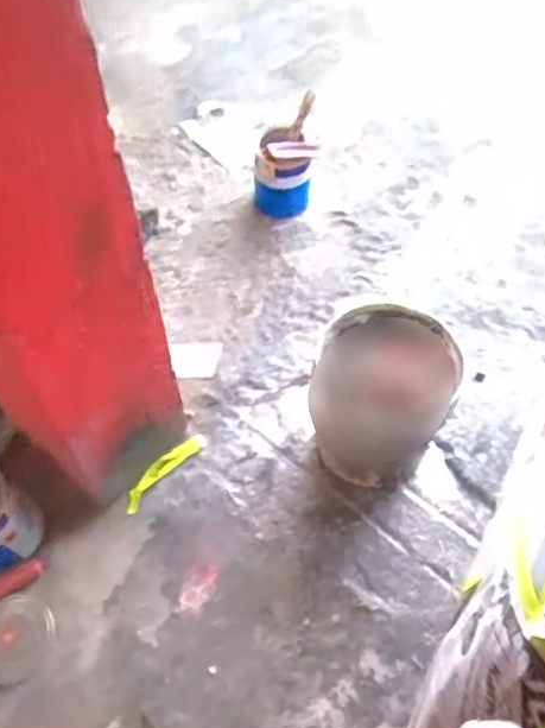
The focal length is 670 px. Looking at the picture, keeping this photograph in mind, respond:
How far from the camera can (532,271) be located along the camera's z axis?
1.72 metres

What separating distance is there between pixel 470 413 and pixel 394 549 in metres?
0.37

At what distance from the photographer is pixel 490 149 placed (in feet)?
6.63

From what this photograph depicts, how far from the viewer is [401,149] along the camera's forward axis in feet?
6.37

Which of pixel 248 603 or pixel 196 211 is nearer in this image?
pixel 248 603

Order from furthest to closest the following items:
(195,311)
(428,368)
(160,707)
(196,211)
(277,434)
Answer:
(196,211)
(195,311)
(277,434)
(428,368)
(160,707)

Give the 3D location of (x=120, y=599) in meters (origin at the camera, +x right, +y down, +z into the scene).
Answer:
(-0.295, 0.456, 1.308)

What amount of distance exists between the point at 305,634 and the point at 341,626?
7.1 cm

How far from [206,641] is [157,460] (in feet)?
1.25

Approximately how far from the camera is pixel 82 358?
104.9cm

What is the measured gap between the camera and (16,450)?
1.41 meters

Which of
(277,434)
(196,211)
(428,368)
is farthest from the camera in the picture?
(196,211)

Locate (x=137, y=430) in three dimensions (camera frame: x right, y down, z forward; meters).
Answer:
(-0.269, 0.132, 1.341)

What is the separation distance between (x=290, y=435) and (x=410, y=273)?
578 millimetres

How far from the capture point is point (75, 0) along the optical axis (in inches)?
24.81

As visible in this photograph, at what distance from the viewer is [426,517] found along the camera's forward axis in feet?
4.64

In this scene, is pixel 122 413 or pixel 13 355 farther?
pixel 122 413

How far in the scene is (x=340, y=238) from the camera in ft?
5.93

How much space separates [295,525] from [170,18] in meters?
1.72

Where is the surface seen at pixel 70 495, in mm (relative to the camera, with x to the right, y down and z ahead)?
(-421, 275, 1406)

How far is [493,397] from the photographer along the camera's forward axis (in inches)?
61.43

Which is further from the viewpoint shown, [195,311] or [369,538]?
[195,311]

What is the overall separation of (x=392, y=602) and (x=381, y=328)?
0.54 metres
